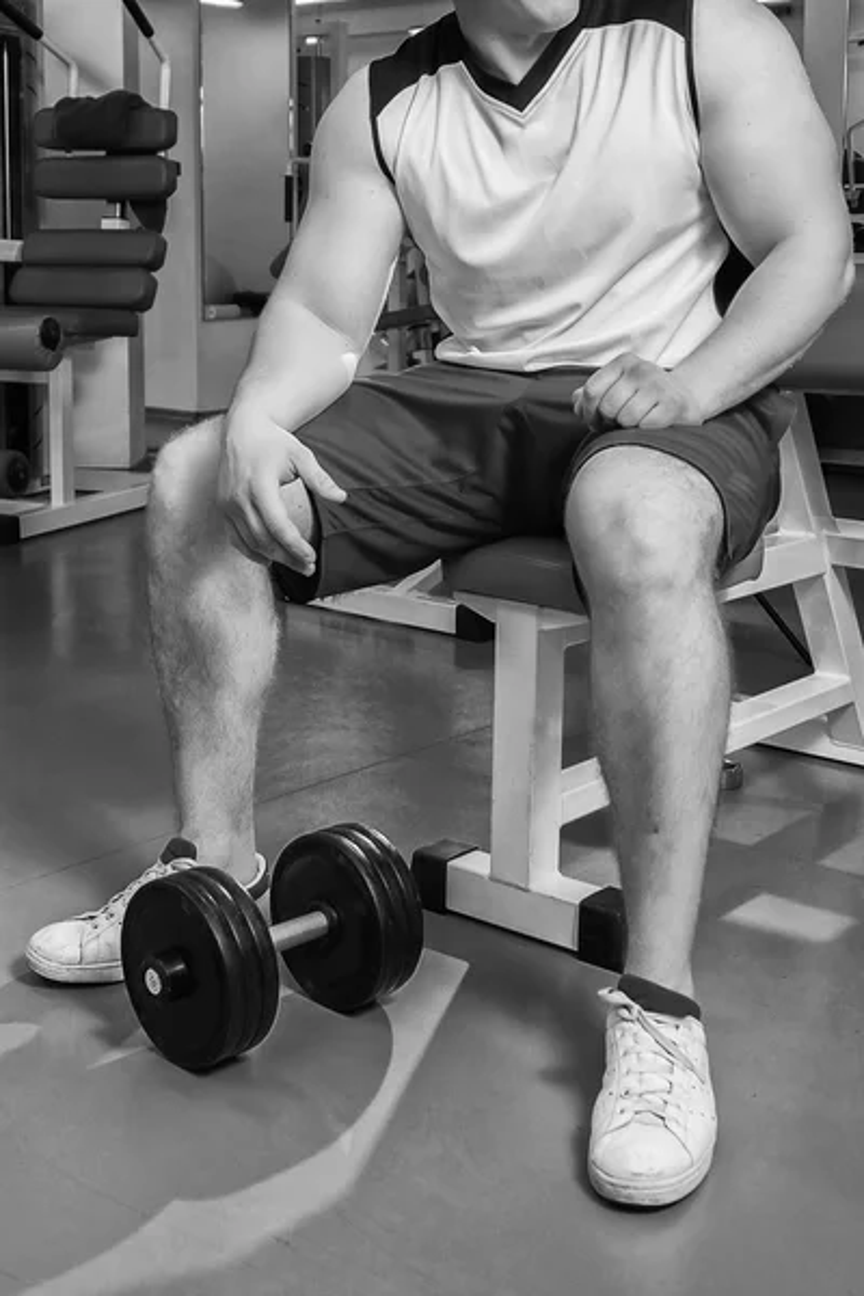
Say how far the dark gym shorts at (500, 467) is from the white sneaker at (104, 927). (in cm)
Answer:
58.0 cm.
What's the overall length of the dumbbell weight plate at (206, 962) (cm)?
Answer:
17.1 cm.
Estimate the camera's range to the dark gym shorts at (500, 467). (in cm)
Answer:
232.5 cm.
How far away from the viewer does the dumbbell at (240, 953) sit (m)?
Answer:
2.082 m.
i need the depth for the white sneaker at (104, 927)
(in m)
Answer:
2.319 m.
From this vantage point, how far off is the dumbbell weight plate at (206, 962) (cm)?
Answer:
209.4 cm.
